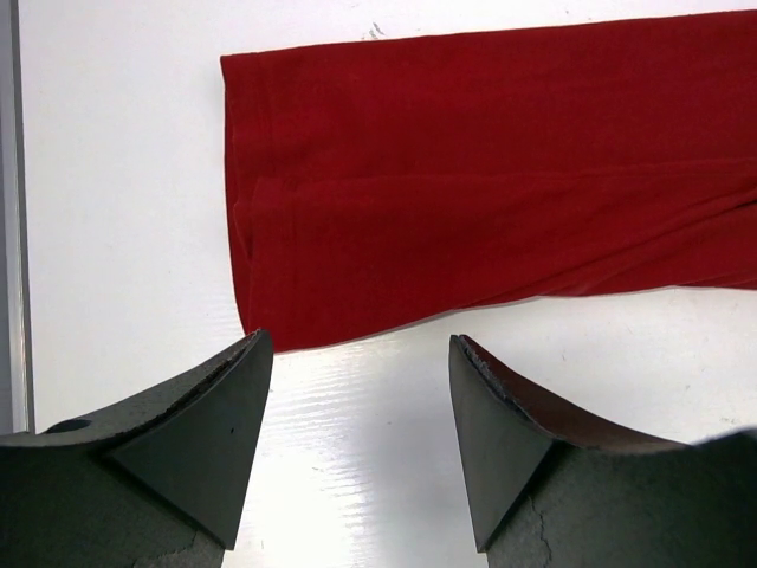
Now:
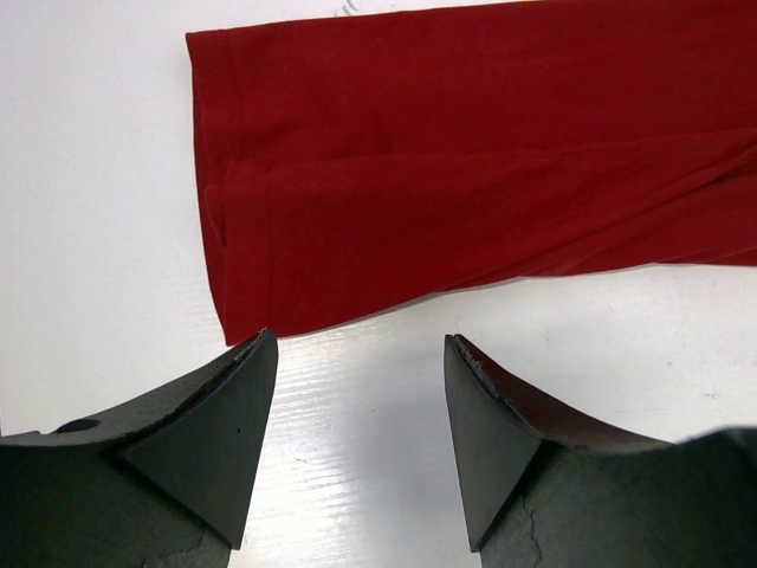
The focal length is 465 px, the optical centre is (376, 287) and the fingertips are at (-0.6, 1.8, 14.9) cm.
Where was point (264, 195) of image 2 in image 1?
[290, 212]
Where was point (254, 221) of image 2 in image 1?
[280, 237]
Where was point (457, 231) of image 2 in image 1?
[476, 250]
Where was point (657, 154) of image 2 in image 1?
[677, 178]
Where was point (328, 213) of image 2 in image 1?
[350, 230]
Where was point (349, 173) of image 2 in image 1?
[372, 192]
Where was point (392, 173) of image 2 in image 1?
[413, 192]
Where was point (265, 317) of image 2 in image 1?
[288, 329]
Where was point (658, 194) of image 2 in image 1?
[677, 218]
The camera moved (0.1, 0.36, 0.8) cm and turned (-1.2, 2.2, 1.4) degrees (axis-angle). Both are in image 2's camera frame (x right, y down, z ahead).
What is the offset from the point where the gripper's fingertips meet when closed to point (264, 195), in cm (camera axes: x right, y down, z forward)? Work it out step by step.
In image 1: (290, 212)
Lens distortion: small
Without the rotation = (290, 212) rotated by (1.2, -2.2, -1.4) degrees = (269, 204)
Disparity in y = 204 - 195 = 9 px, too small to triangulate
Depth ≈ 27.7 cm
Right of the camera = (x - centre x) × depth / focal length = (264 - 376) × 27.7 / 465 = -6.7 cm
Down from the camera = (y - centre y) × depth / focal length = (195 - 287) × 27.7 / 465 = -5.5 cm
Offset = (right, down, depth) - fingertips = (-6.7, -5.5, 27.7) - (-0.6, 1.8, 14.9) = (-6.1, -7.3, 12.8) cm
Between the fingers? no
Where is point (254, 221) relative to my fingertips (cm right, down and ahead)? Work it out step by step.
In image 1: (280, 237)
Lens distortion: small
Without the rotation = (280, 237) rotated by (1.2, -2.2, -1.4) degrees = (260, 229)
Disparity in y = 229 - 221 = 8 px, too small to triangulate
Depth ≈ 27.5 cm
Right of the camera = (x - centre x) × depth / focal length = (254 - 376) × 27.5 / 465 = -7.2 cm
Down from the camera = (y - centre y) × depth / focal length = (221 - 287) × 27.5 / 465 = -3.9 cm
Offset = (right, down, depth) - fingertips = (-7.2, -3.9, 27.5) - (-0.6, 1.8, 14.9) = (-6.6, -5.7, 12.6) cm
Between the fingers? no
